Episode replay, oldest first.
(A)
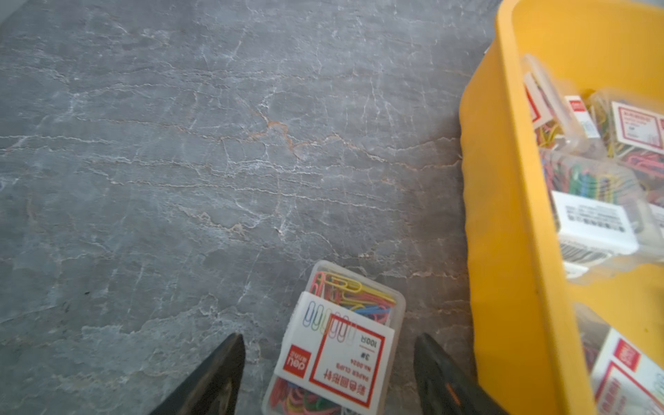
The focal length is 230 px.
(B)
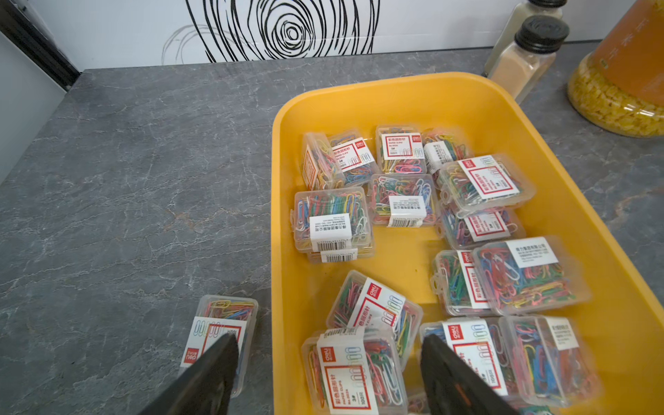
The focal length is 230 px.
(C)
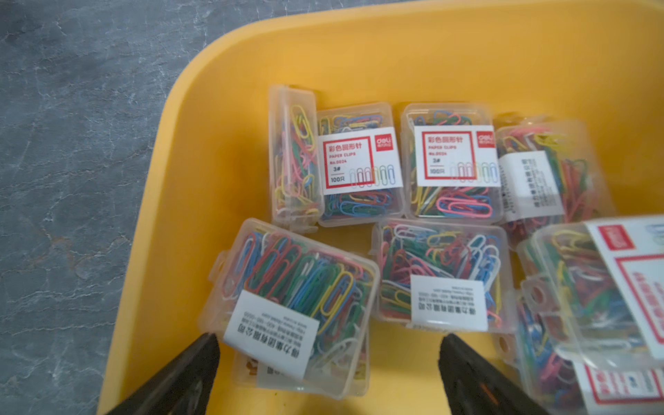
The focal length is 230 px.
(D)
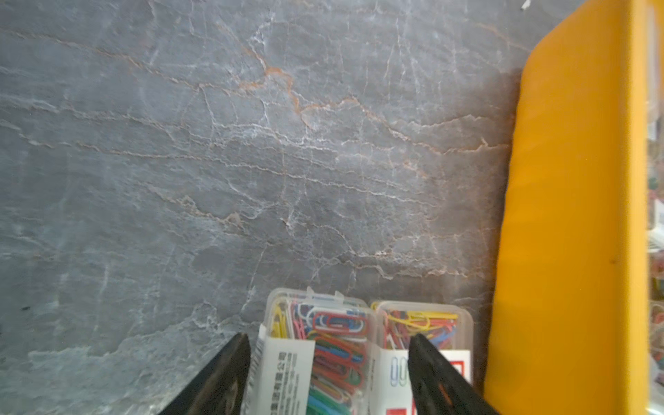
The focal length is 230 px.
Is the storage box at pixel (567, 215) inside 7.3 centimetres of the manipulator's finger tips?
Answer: nope
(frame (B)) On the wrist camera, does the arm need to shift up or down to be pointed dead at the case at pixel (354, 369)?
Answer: down
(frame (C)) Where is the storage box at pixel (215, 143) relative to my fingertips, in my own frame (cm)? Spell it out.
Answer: left: six centimetres, then up: six centimetres, then forward: six centimetres
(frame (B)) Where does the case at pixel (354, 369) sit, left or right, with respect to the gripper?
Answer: right
